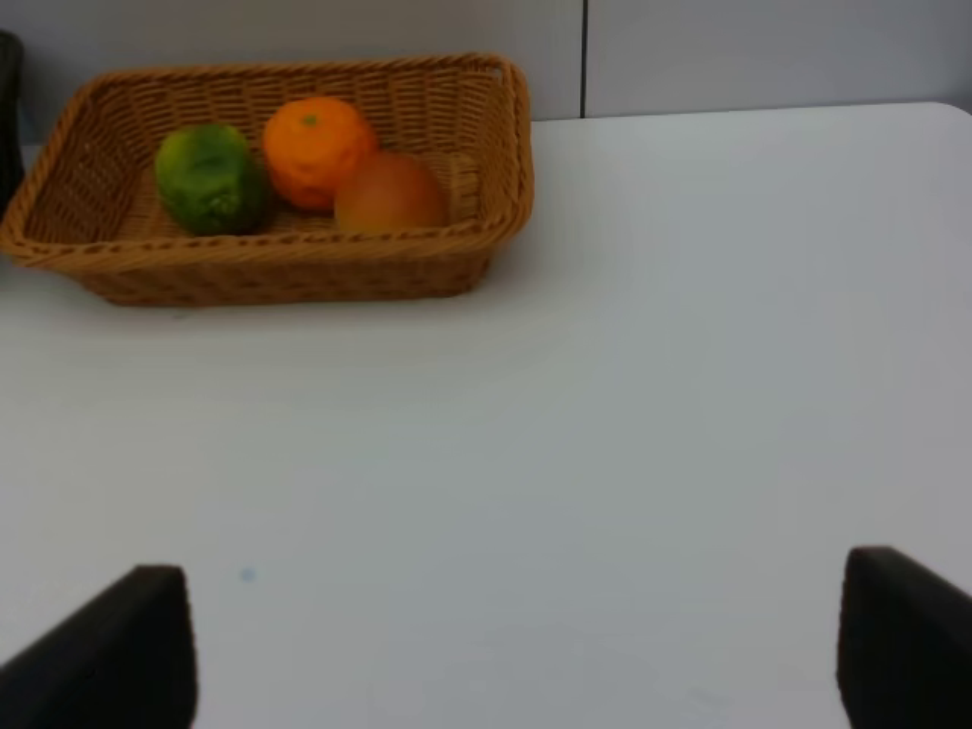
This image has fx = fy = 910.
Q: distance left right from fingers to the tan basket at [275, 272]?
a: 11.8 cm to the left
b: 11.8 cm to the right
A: a: 11.8 cm to the left
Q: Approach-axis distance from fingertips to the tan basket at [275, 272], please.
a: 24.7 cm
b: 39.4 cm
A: b: 39.4 cm
